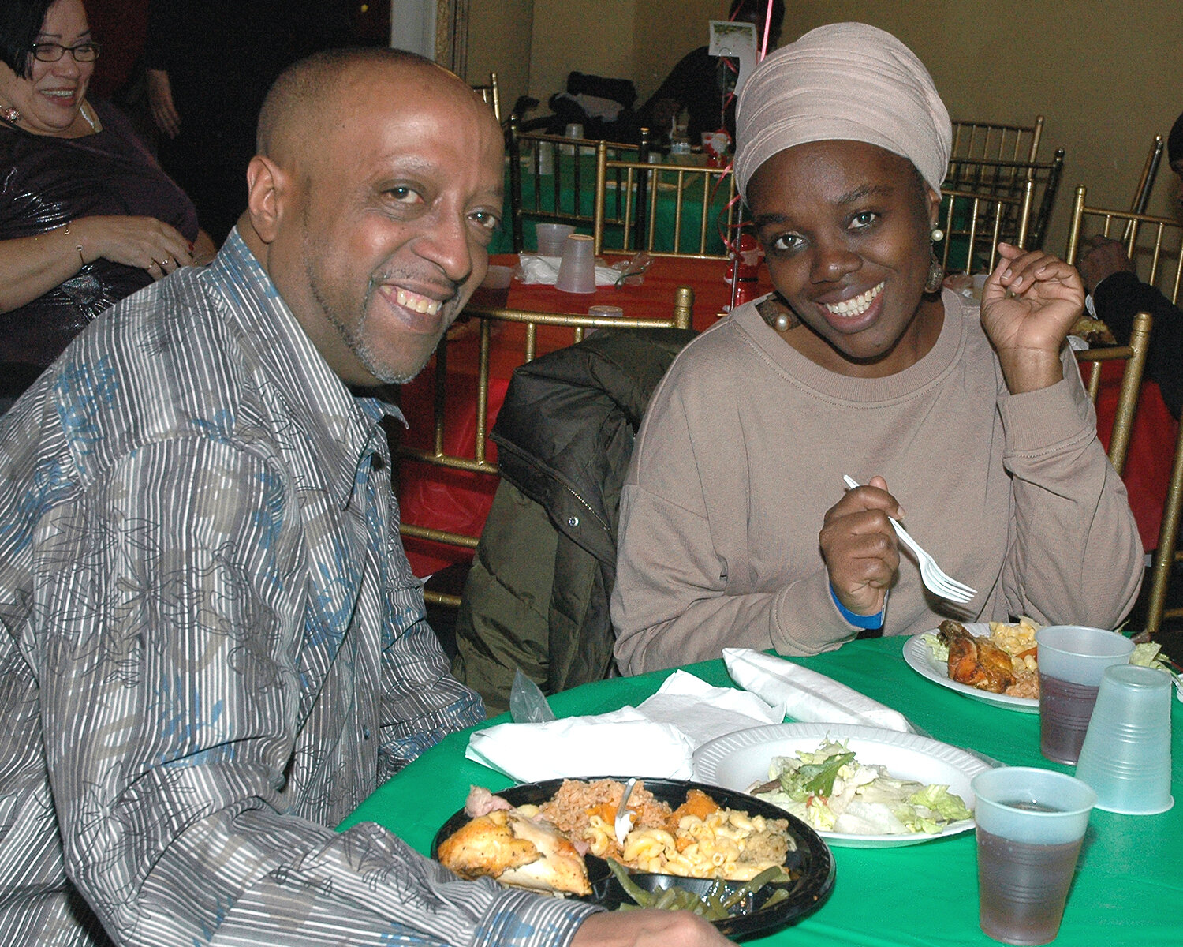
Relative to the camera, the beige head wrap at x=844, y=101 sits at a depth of 1.85 m.
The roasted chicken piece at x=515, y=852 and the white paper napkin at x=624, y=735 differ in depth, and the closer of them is the roasted chicken piece.
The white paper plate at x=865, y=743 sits 1.43 m from the camera.
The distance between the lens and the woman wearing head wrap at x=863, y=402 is 1.91 m.
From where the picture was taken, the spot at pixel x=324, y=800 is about 1.44 m away.
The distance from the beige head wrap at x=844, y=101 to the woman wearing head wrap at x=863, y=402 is 0.32 m.
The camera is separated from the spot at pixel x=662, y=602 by 1.82 m.
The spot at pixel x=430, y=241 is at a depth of 1.47 m.
